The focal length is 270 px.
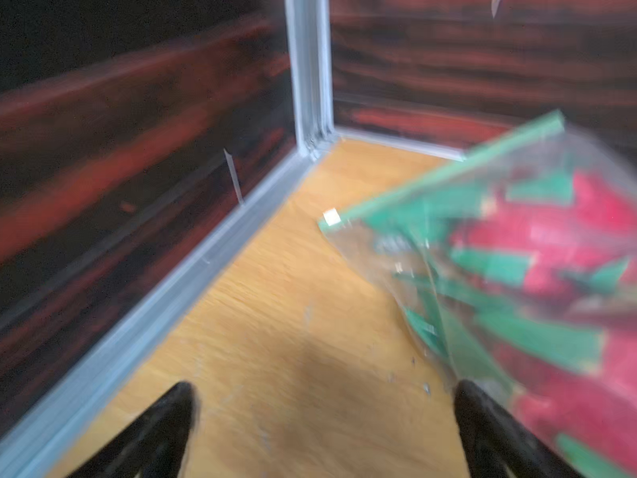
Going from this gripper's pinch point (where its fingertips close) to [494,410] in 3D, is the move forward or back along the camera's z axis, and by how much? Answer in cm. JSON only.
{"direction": "back", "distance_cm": 1.7}

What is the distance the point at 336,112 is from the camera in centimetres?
45.1

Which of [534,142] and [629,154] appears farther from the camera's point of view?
[629,154]

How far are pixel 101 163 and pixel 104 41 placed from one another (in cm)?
8.1

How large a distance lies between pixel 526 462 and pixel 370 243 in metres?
0.200

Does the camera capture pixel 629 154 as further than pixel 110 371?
Yes

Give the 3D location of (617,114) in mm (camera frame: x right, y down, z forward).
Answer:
(333, -131, 299)

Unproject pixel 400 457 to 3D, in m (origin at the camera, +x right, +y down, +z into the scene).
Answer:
(0.051, 0.128, 0.165)

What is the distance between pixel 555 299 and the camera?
0.148 m

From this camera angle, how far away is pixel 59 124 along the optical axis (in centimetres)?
18.5

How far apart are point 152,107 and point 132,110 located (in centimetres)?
1.7

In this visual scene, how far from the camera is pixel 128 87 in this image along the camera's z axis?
0.216m

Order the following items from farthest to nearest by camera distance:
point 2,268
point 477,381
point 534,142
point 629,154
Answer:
point 629,154
point 534,142
point 2,268
point 477,381

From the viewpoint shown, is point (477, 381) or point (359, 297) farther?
point (359, 297)

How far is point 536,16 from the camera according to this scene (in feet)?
0.920

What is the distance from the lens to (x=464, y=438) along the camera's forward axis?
3.54 inches

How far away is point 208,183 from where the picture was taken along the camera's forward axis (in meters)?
0.314

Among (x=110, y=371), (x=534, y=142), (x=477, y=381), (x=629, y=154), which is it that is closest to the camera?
(x=477, y=381)

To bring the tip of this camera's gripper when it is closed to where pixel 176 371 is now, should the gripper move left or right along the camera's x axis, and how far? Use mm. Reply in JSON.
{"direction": "left", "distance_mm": 111}

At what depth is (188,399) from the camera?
9.3 cm

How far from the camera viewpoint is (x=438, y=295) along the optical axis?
191 millimetres

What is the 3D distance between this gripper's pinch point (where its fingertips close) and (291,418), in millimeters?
110

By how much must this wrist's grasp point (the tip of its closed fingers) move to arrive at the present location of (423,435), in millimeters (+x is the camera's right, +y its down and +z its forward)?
(68, 68, 78)

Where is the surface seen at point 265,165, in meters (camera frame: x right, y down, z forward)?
(-0.076, -0.100, 0.390)

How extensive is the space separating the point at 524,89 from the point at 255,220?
0.356 metres

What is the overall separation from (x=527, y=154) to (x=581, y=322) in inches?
6.55

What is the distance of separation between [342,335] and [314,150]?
0.302m
